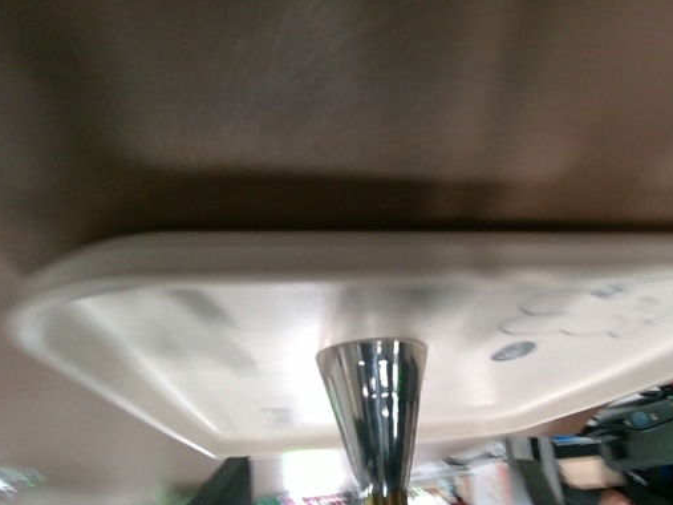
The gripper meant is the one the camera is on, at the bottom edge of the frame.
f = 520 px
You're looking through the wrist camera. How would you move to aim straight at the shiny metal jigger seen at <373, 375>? The offset is 3 millimeters to the left and 37 millimeters up.
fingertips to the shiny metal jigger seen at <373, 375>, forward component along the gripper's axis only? 7 millimeters or so.
